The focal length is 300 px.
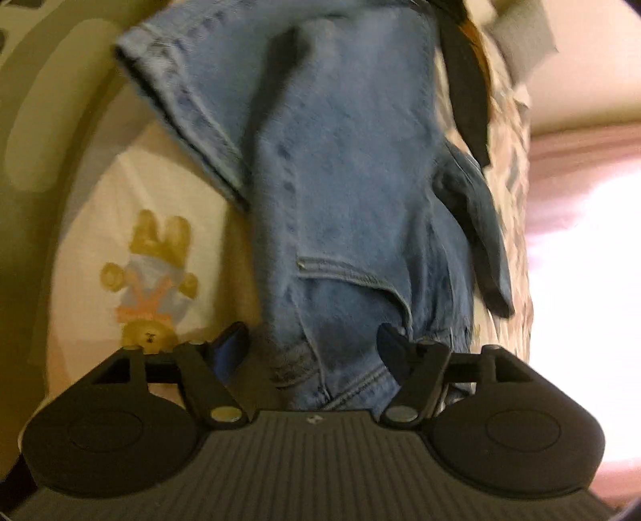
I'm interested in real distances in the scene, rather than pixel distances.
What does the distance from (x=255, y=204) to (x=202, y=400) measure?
9.9cm

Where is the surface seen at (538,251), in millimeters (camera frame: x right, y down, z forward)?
(1451, -26, 1553)

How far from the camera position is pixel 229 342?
110 millimetres

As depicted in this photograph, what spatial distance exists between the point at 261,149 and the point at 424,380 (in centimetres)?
12.6

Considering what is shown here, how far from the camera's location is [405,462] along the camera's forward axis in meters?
0.045

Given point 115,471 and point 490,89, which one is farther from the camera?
point 490,89

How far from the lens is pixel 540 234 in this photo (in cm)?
154.8

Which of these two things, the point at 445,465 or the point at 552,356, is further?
the point at 552,356

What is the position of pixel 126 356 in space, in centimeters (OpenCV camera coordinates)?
(-6.2, 3.3, 8.1)

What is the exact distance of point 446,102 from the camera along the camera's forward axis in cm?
43.1

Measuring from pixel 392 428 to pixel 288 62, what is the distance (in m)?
0.204

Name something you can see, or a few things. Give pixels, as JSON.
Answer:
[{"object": "blue jeans", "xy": [344, 168]}]

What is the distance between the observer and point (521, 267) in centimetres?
95.0

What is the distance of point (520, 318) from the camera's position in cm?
89.2

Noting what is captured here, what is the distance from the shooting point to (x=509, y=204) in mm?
846

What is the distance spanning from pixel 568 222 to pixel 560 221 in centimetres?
6.1

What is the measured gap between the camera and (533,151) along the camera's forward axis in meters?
1.593

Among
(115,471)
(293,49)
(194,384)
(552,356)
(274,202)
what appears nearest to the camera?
(115,471)
